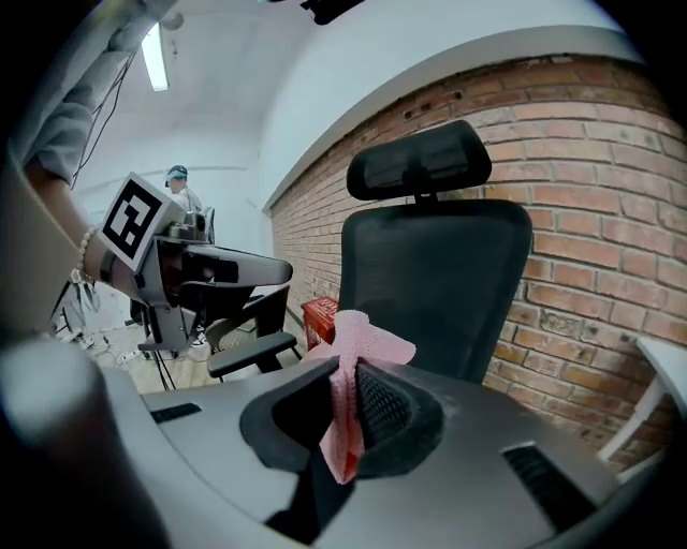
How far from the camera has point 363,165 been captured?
411 millimetres

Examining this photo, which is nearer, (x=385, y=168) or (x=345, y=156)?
(x=385, y=168)

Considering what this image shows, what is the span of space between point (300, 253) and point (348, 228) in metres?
1.00

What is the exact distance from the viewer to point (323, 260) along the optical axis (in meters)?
1.10

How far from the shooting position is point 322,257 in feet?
3.65

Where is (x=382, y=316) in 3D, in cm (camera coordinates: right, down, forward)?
(11.3, 13.2, 48.1)

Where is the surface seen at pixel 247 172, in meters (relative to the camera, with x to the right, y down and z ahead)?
(-1.601, -1.659, 2.140)

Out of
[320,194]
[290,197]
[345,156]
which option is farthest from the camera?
[290,197]

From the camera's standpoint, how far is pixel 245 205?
220.5 cm

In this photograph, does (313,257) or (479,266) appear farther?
(313,257)

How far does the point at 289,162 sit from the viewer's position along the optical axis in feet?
3.44

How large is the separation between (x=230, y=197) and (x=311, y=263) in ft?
6.71

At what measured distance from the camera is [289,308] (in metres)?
2.13

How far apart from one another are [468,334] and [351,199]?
746 millimetres

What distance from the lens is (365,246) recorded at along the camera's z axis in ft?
1.73

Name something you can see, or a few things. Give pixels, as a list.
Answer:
- pink cloth (345, 377)

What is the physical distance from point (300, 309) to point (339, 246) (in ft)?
3.56

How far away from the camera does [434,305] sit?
37.7 centimetres
